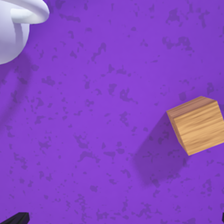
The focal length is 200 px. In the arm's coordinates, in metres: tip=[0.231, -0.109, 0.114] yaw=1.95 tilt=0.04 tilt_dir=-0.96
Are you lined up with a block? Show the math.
Block: at (198, 125)
Where the gripper would land: (127, 141)
Error right in the image ≈ 0.058 m
Error up in the image ≈ 0.026 m
Image right, in the arm's axes = (cos(yaw), sin(yaw)) = (cos(1.95), sin(1.95)) = (-0.370, 0.929)
Image up, in the arm's axes = (-sin(yaw), cos(yaw)) = (-0.929, -0.370)
Move = error right * image right + error up * image up = 0.058 * (-0.370, 0.929) + 0.026 * (-0.929, -0.370) = (-0.046, 0.044) m
New position = tip + move = (0.231, -0.109) + (-0.046, 0.044) = (0.185, -0.065) m
Distance to move = sqrt((-0.046)^2 + 0.044^2) = 0.064 m
Lined up (within 0.02 m)? 0.064 >= 0.02, so no
